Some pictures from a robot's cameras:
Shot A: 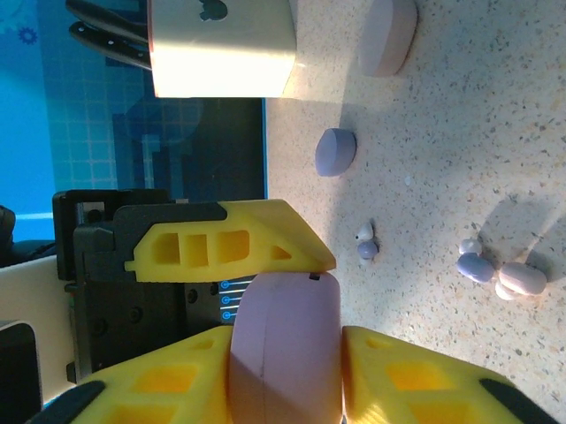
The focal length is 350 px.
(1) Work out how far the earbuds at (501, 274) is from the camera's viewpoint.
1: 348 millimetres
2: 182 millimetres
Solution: 2
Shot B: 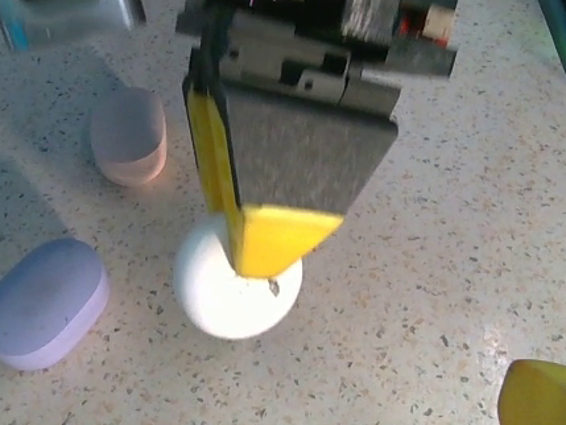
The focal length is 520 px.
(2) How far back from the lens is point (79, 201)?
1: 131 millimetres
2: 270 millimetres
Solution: 2
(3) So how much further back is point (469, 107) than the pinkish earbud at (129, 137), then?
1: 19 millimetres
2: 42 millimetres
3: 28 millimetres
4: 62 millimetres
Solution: 4
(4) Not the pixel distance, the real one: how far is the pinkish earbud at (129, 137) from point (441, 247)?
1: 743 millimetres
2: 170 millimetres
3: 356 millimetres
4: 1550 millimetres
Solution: 2
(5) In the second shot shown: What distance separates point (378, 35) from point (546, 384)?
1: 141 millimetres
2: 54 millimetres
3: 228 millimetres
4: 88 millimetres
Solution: 4
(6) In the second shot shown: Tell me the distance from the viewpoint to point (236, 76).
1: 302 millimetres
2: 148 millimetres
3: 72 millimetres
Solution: 2
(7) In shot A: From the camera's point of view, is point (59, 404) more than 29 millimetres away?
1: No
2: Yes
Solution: 2
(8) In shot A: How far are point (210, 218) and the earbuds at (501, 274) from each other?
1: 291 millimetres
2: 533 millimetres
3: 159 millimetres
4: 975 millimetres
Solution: 3
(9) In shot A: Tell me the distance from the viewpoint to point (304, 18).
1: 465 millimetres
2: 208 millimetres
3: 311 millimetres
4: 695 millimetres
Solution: 1
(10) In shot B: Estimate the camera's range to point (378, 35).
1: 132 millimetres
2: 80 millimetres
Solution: 1
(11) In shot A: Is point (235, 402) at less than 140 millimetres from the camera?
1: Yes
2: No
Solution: 1
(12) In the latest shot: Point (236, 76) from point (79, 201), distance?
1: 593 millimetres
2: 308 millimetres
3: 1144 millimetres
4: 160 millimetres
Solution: 4
